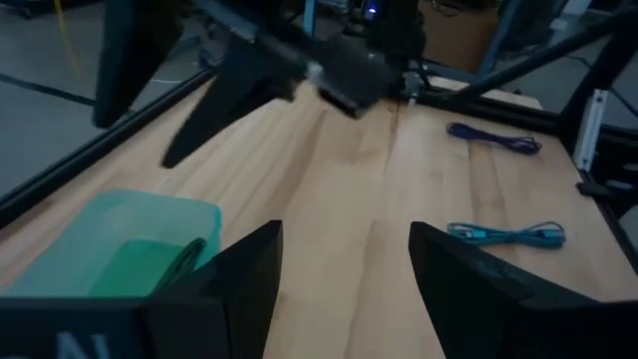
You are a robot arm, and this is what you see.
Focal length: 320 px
How far in the gripper's pointing direction does the translucent teal tray at (110, 258) lie beyond the fingertips, in inches? Just the number. 7.6
How far should the hand move laterally to line up with the translucent teal tray at (110, 258), in inches? 9.2 to the left
